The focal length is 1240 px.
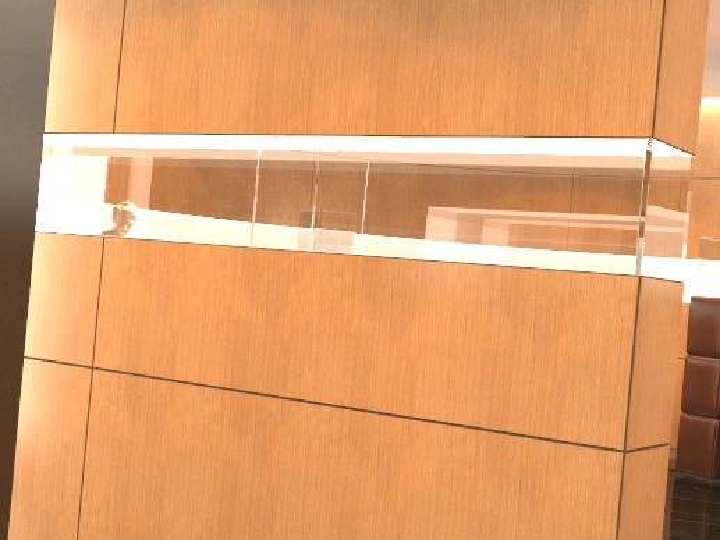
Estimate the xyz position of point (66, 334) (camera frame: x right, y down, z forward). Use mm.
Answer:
(-1168, 257, 4859)

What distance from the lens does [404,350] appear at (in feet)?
13.3

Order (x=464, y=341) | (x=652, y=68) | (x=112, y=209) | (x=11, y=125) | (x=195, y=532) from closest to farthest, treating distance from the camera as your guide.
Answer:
(x=11, y=125) → (x=652, y=68) → (x=464, y=341) → (x=195, y=532) → (x=112, y=209)

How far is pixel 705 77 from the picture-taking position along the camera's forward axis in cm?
1037

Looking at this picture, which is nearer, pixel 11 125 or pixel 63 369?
pixel 11 125

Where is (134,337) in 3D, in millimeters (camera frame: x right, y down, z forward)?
(-860, 257, 4668)

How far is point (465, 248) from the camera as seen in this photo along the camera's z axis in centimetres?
395

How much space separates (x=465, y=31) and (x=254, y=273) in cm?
113

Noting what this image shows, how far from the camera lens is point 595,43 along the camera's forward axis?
3.76 meters

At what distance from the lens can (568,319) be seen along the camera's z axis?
3.75 metres

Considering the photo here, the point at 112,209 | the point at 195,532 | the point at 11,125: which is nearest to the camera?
the point at 11,125

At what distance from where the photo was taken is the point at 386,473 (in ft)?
13.3

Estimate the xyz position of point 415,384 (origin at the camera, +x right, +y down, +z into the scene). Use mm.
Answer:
(179, 372, 4014)

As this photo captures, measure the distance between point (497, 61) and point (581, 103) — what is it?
32 cm

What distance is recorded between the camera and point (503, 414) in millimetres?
3845

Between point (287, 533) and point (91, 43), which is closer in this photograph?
point (287, 533)

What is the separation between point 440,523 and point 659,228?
114cm

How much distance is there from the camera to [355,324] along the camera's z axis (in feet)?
13.6

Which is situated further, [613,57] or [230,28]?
[230,28]

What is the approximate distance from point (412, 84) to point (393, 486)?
1321 mm

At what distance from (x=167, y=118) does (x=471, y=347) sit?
1.53m

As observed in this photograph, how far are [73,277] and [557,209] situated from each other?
6.72ft

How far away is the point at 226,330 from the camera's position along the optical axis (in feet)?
14.6
